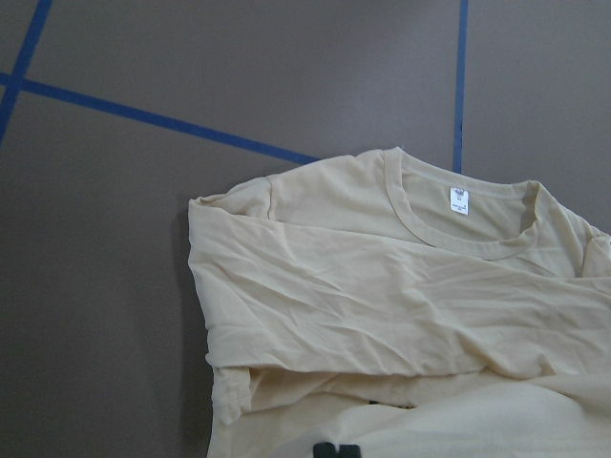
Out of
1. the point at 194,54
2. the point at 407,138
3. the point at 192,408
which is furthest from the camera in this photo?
the point at 407,138

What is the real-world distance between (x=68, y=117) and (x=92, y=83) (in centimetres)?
3.6

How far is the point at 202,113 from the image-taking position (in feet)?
1.278

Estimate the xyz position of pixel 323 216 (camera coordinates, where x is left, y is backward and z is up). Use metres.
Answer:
(-0.015, -0.390, 0.014)

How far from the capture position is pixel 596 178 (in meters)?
0.508

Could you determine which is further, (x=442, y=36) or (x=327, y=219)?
(x=442, y=36)

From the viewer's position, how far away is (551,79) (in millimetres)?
522

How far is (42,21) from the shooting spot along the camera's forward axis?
0.367 metres

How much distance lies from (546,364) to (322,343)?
0.231 meters

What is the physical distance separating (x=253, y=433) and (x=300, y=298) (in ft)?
0.359

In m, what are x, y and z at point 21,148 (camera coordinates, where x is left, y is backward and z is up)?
(0.219, -0.341, 0.064)

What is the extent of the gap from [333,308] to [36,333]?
222 mm

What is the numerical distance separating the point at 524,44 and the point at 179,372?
0.517 meters

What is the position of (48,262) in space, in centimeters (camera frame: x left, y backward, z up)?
(19.1, -32.9, -2.3)

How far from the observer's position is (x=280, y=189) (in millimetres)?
382

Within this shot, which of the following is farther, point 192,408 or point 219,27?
point 219,27

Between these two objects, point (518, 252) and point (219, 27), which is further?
point (518, 252)

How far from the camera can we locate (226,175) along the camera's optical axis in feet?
1.260

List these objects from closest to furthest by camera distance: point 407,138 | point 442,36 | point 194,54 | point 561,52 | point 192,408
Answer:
point 192,408, point 194,54, point 407,138, point 442,36, point 561,52

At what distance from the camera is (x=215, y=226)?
0.349 meters

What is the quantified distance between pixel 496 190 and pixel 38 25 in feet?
1.470

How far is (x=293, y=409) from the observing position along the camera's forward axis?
0.352 meters

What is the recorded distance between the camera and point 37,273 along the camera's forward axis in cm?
32.5
